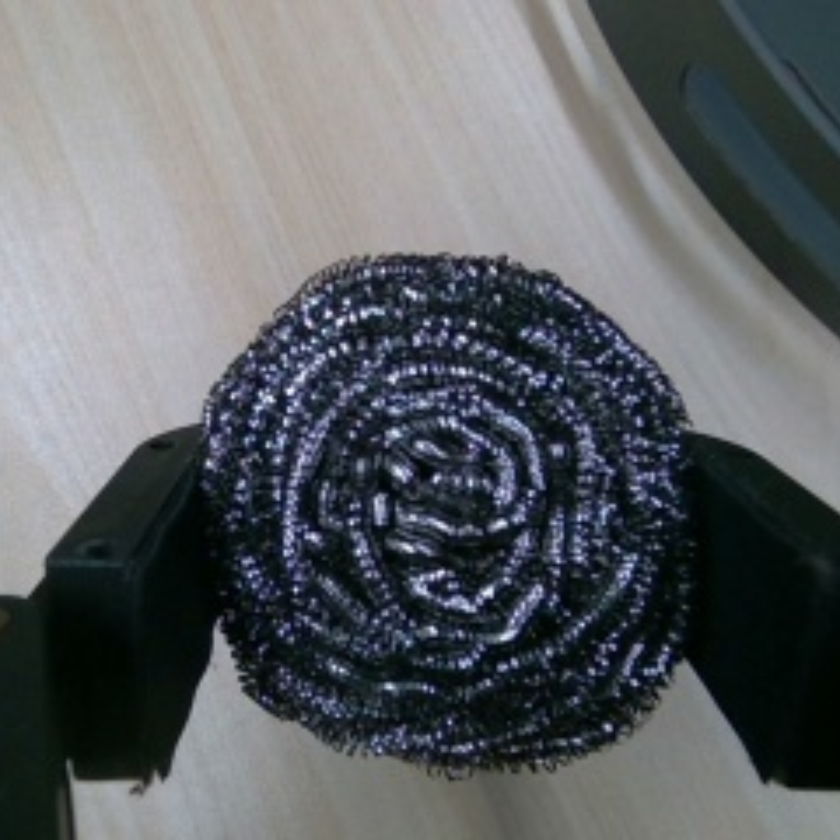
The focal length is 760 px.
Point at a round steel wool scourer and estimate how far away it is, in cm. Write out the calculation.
Location: (449, 425)
Endpoints: (436, 258), (458, 772)
Size in pixels = √((458 - 436)² + (772 - 258)²) = 514 px
Actual size ≈ 5.6 cm
Distance from the camera = focal length · actual size / size in pixels = 760 · 5.6 / 514 = 8.3 cm
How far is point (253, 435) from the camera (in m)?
0.084
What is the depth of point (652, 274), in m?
0.172
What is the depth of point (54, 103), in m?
0.180
